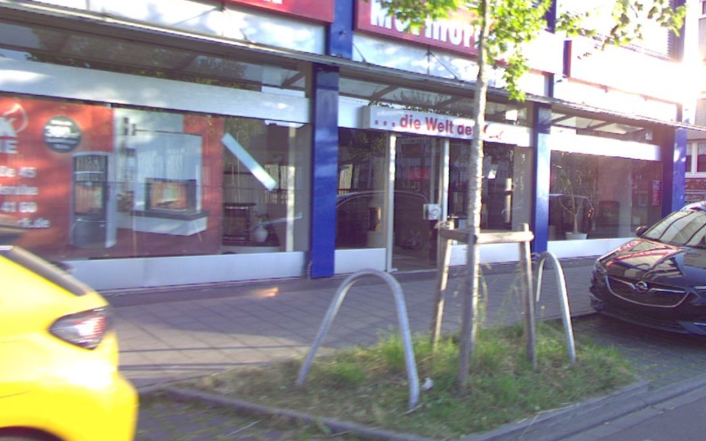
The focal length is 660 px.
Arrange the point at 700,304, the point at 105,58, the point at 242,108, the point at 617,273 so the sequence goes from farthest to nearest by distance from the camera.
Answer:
1. the point at 105,58
2. the point at 242,108
3. the point at 617,273
4. the point at 700,304

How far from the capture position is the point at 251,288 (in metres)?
8.56

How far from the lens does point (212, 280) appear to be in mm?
8816

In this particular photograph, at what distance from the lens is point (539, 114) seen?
12528 millimetres

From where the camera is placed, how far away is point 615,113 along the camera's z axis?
1491cm

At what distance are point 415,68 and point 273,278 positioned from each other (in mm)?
3478

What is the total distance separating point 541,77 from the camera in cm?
1205

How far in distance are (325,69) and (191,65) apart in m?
2.06

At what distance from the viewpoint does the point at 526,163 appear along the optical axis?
1282 cm

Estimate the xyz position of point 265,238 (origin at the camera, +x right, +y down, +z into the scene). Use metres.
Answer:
(-1.47, 0.29, 11.20)

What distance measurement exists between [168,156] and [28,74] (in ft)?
5.86

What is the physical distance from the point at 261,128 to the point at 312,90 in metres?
2.04

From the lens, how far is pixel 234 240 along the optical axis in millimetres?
10924

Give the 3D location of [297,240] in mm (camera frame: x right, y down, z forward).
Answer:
(-831, 292, 9984)

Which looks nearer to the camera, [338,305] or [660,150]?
[338,305]

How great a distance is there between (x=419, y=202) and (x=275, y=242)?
16.4ft

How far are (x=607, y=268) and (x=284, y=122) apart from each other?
19.0 feet

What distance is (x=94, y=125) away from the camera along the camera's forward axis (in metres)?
7.90

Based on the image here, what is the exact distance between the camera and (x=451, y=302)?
8.05 m

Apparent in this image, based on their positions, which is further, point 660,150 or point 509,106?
point 660,150

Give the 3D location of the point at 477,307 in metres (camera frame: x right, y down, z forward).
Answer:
(1.48, 1.00, 7.76)

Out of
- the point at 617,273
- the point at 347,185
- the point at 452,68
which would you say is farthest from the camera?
the point at 347,185

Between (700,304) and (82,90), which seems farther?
(82,90)
